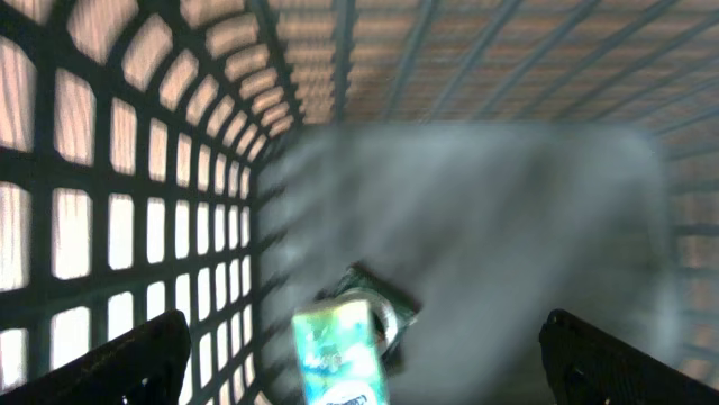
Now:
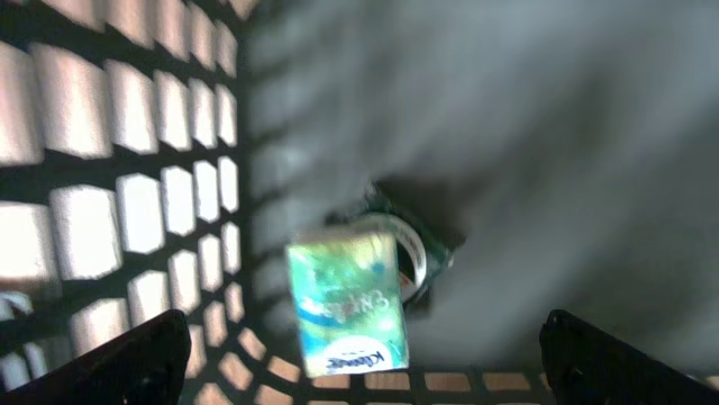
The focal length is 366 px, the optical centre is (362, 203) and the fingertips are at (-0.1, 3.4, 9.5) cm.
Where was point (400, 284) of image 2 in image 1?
[377, 340]
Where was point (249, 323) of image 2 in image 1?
[261, 386]
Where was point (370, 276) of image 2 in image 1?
[353, 333]
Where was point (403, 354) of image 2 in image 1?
[383, 396]
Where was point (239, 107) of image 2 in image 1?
[251, 220]
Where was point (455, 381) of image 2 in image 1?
out of view
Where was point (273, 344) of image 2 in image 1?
out of view
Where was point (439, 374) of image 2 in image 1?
out of view
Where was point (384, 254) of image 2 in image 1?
[362, 315]
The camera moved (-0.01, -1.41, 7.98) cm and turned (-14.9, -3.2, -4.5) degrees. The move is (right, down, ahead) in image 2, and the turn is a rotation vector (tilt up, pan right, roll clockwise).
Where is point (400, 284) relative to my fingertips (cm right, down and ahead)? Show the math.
In image 1: (377, 340)
Lens distortion: small
Without the rotation = (377, 340) rotated by (14.9, 3.2, 4.5) degrees = (390, 241)
Shift in y = 241 - 284 = -43 px
Pixels from centre = 241 - 203 = 38 px
Depth = (focal length * move down - pixels from centre * move ahead) / shift = (366 * (-1.41) - 38 * 7.98) / (-43) = (-516.06 - 303.24) / (-43) = -819.3 / (-43) = 19.1 cm
Right of the camera = (x - centre x) * depth / focal length = (400 - 362) * 19.1 / 366 = 2.0 cm
Down from the camera = (y - centre y) * depth / focal length = (284 - 203) * 19.1 / 366 = 4.2 cm
Offset = (right, down, depth) - fingertips = (2.0, 4.2, 19.1) - (-0.1, 3.4, 9.5) = (2.1, 0.8, 9.6) cm
Between the fingers? no
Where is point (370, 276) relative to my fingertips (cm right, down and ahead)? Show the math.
In image 1: (353, 333)
Lens distortion: small
Without the rotation = (353, 333) rotated by (14.9, 3.2, 4.5) degrees = (367, 233)
Shift in y = 233 - 276 = -43 px
Pixels from centre = 233 - 203 = 30 px
Depth = (focal length * move down - pixels from centre * move ahead) / shift = (366 * (-1.41) - 30 * 7.98) / (-43) = (-516.06 - 239.4) / (-43) = -755.46 / (-43) = 17.6 cm
Right of the camera = (x - centre x) * depth / focal length = (370 - 362) * 17.6 / 366 = 0.4 cm
Down from the camera = (y - centre y) * depth / focal length = (276 - 203) * 17.6 / 366 = 3.5 cm
Offset = (right, down, depth) - fingertips = (0.4, 3.5, 17.6) - (-0.1, 3.4, 9.5) = (0.5, 0.1, 8.1) cm
Between the fingers? no
